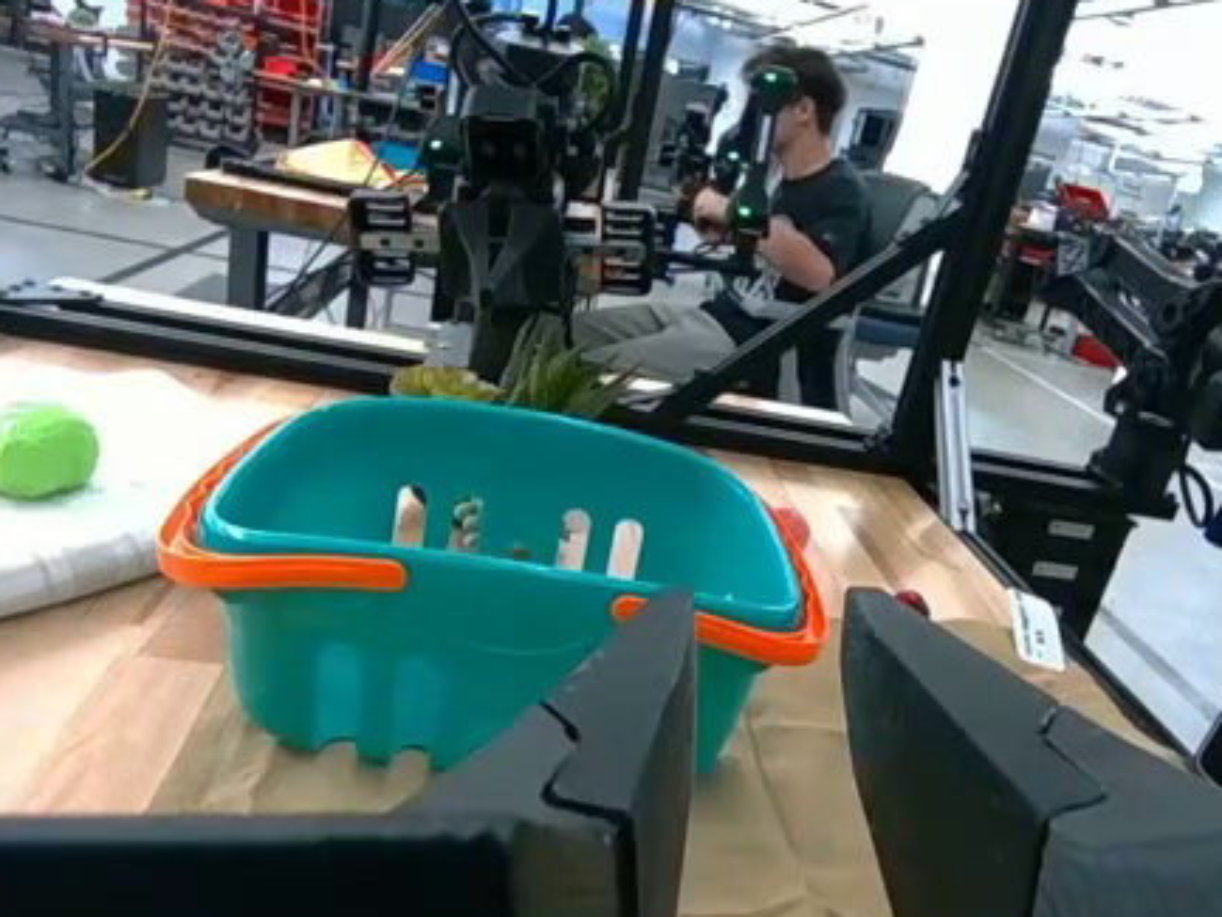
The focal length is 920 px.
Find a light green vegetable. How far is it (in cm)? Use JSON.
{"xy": [32, 438], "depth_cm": 41.6}
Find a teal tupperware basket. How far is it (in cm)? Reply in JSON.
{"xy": [402, 641], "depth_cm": 30.2}
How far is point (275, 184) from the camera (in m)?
1.790
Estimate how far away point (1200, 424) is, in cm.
79.9
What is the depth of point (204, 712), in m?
0.342
